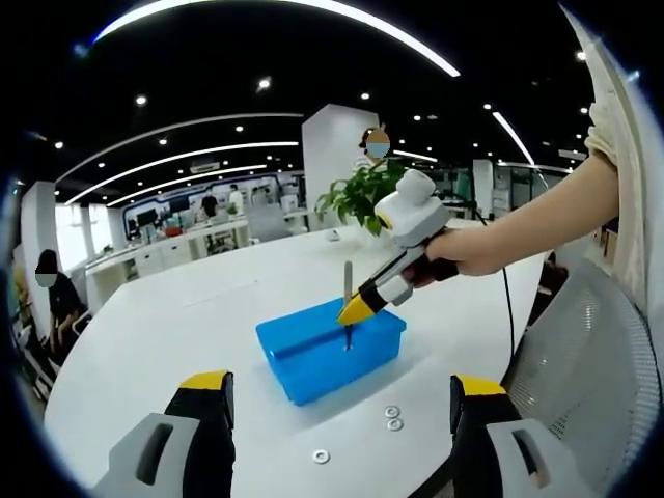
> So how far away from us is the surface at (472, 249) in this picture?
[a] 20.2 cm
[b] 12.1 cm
[a] 20.2 cm
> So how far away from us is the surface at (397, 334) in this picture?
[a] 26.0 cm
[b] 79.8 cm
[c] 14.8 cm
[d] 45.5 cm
[a] 26.0 cm
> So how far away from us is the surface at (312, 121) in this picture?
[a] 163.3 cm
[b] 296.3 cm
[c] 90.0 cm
[b] 296.3 cm
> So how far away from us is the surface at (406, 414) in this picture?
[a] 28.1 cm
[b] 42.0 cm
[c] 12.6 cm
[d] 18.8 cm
[d] 18.8 cm
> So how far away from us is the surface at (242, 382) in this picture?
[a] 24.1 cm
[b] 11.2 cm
[a] 24.1 cm
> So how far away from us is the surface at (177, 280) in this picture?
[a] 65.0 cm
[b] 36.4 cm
[a] 65.0 cm
